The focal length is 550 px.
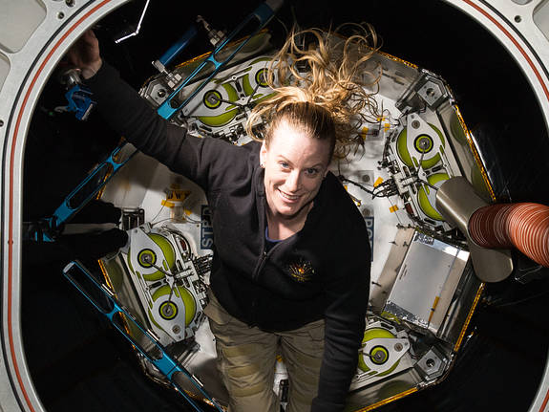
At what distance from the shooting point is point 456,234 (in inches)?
103

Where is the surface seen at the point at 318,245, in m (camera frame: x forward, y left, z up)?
(1.86, -0.15, -0.13)

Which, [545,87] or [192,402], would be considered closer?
[545,87]

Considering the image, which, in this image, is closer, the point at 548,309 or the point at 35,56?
the point at 35,56

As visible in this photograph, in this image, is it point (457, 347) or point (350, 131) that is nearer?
point (350, 131)

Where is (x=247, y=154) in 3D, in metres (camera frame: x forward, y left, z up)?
(1.90, 0.09, 0.18)

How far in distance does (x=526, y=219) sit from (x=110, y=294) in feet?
5.39

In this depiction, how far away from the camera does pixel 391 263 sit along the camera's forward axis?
266 centimetres

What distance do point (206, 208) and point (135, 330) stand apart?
2.16 ft

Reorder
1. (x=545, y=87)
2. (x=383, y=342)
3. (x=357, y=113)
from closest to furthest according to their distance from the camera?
(x=545, y=87) < (x=357, y=113) < (x=383, y=342)

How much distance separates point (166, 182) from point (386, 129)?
1.10 m

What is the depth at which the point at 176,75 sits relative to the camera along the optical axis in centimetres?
251

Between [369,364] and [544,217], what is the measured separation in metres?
1.16

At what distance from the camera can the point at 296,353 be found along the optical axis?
2.30m

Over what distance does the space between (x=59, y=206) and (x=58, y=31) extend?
29.4 inches

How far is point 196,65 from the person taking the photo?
2.52m

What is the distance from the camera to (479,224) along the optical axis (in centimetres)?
231

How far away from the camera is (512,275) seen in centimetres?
242

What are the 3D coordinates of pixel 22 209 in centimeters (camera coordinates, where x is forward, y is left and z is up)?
(183, 83, -1)

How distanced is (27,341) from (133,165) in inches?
36.9

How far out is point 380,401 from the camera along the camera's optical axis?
2.56 meters

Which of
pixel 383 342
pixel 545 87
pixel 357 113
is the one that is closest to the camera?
pixel 545 87

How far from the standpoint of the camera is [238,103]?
2.63 m
